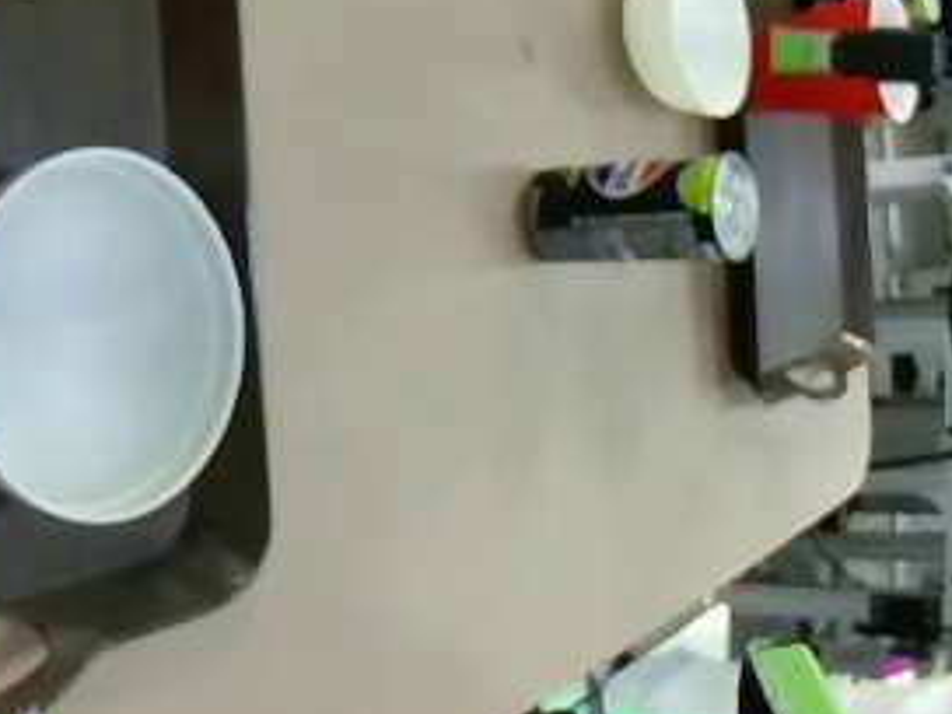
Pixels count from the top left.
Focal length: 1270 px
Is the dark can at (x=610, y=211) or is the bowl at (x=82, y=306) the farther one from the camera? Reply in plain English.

Comparing the bowl at (x=82, y=306) and the dark can at (x=610, y=211), the more distant object is the dark can.

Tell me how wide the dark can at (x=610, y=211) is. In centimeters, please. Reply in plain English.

For the dark can at (x=610, y=211), the width is 4.8 centimeters.

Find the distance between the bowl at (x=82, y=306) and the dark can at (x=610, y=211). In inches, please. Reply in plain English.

From the bowl at (x=82, y=306) to the dark can at (x=610, y=211) it is 11.9 inches.

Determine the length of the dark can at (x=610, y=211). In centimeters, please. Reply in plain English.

Physically, the dark can at (x=610, y=211) is about 12.2 centimeters in length.

